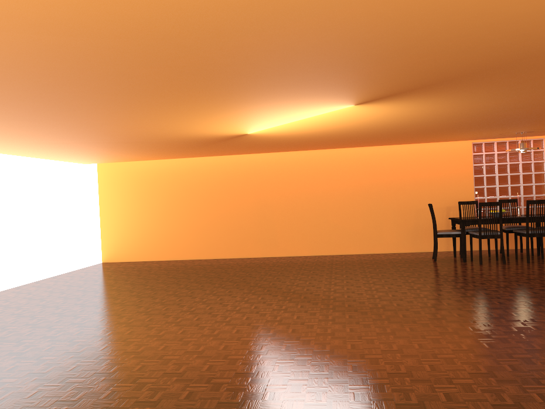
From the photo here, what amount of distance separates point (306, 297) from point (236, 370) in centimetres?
214

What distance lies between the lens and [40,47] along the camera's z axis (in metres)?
2.35

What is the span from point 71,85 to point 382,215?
6240 mm

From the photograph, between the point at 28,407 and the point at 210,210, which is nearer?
the point at 28,407

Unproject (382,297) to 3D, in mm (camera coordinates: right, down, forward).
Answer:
(1033, 874, 4907)

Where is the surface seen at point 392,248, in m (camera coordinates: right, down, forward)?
(1.96, 0.71, 8.49)

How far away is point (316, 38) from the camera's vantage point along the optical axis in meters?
2.43

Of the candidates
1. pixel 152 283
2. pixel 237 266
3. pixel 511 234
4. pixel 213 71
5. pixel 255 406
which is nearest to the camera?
pixel 255 406

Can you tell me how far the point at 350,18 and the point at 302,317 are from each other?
267 cm

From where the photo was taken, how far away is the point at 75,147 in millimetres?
6286

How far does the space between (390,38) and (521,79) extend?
5.28 ft

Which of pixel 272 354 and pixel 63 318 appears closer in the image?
pixel 272 354

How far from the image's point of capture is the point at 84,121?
14.5 ft

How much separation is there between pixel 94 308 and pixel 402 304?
2905 mm

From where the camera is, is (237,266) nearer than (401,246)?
Yes

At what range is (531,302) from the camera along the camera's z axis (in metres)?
4.42

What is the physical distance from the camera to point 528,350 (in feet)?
10.2

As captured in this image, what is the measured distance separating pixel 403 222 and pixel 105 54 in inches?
264

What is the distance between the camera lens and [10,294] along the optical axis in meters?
6.09

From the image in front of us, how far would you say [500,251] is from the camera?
7.78 m

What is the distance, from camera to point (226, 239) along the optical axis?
884cm

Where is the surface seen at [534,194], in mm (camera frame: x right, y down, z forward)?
(4096, -151, 8214)

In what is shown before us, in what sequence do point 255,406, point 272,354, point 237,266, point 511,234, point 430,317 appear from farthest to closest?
point 511,234
point 237,266
point 430,317
point 272,354
point 255,406
